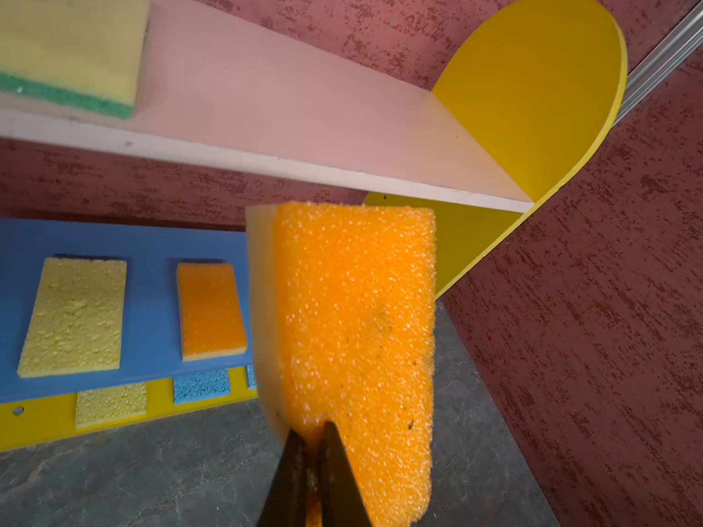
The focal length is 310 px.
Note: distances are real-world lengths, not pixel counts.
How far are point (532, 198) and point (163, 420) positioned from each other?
1.672 ft

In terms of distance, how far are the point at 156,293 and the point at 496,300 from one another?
2.480ft

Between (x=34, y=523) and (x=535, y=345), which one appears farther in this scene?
(x=535, y=345)

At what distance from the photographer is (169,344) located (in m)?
0.327

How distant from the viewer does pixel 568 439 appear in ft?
2.265

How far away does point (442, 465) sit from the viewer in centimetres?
58.3

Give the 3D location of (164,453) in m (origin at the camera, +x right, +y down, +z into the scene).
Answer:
(-0.245, 0.232, 0.382)

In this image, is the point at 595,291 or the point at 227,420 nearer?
the point at 227,420

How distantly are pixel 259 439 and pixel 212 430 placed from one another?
7.1 centimetres

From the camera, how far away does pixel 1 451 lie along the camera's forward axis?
30.5 cm

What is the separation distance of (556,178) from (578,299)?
48.2cm

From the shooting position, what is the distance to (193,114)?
6.11 inches

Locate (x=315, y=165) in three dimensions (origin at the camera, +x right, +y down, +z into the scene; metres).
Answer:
(-0.022, -0.054, 0.182)

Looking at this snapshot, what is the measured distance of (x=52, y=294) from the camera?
28.1 cm

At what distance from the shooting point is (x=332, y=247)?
3.37 inches

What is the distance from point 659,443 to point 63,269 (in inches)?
35.61

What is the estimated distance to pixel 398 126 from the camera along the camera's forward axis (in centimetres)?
28.9

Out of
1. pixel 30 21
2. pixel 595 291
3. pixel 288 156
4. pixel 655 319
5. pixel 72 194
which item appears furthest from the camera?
pixel 595 291

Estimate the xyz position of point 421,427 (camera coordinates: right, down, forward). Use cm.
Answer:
(2.3, 5.1, 10.9)

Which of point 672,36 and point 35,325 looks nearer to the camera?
point 35,325

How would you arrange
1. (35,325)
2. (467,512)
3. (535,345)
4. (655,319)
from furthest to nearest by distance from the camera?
(535,345)
(655,319)
(467,512)
(35,325)

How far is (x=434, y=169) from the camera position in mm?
265

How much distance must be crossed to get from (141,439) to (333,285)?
1.468ft
